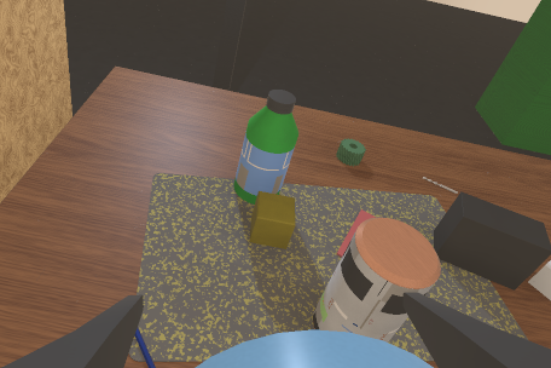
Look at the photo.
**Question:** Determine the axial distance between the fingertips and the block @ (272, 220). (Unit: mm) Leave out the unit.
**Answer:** 287

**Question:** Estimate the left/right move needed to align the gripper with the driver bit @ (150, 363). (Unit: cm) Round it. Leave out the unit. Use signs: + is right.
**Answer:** -8

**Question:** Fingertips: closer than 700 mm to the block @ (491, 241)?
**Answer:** Yep.

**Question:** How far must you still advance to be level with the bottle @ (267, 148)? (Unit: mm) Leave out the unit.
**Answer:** 315

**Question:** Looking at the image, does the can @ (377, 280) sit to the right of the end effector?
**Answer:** Yep.

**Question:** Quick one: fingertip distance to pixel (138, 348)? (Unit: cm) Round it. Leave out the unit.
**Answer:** 26

